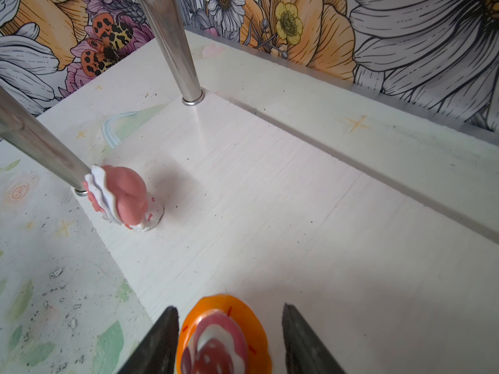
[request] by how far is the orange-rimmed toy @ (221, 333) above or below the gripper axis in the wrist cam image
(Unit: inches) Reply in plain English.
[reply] Jog 0.3 inches down.
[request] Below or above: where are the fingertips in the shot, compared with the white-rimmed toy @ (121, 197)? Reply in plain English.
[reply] In the shot, the fingertips are below the white-rimmed toy @ (121, 197).
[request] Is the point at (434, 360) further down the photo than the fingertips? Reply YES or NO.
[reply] YES.
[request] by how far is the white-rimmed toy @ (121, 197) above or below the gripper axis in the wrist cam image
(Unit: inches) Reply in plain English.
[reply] Jog 0.8 inches up.
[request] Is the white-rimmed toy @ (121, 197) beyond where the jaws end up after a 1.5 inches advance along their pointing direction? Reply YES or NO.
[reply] YES
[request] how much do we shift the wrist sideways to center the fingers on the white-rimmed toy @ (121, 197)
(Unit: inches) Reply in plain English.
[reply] Close to 3.0 inches left.
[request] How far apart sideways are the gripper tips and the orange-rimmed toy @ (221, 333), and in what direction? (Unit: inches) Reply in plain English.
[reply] Probably 0.1 inches left.
